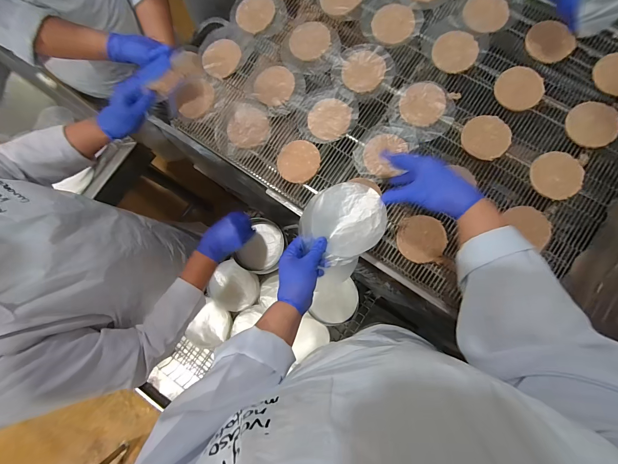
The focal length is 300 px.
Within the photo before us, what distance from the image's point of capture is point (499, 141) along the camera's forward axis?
1.856ft

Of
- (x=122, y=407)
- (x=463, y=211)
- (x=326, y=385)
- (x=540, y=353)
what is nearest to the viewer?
(x=326, y=385)

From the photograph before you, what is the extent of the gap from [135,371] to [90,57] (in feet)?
2.226

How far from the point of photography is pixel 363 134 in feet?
1.960

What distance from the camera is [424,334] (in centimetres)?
77.3

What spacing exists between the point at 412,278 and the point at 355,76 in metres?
0.416

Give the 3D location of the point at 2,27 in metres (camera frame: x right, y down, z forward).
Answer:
(-0.593, -0.396, 0.587)

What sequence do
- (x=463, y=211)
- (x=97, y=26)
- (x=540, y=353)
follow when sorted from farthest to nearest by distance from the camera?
(x=97, y=26)
(x=463, y=211)
(x=540, y=353)

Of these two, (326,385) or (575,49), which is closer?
(326,385)

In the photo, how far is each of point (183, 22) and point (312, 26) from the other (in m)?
0.894

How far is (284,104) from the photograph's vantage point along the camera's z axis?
0.623m

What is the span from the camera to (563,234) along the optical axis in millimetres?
531

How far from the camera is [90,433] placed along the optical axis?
1571 millimetres

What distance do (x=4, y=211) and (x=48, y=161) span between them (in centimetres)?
18.2

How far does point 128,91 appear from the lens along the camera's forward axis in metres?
0.581

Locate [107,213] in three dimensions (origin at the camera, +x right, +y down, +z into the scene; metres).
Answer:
(-0.433, -0.040, 0.651)

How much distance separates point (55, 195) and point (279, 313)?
49.7 cm

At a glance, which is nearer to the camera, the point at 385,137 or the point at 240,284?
the point at 385,137

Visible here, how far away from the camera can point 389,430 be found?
185 mm

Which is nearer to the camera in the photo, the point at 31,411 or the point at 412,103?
the point at 31,411

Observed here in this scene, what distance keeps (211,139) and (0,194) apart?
35.7 cm

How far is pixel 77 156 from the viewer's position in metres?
0.630

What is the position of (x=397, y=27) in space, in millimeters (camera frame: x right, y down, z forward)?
(180, -417, 619)
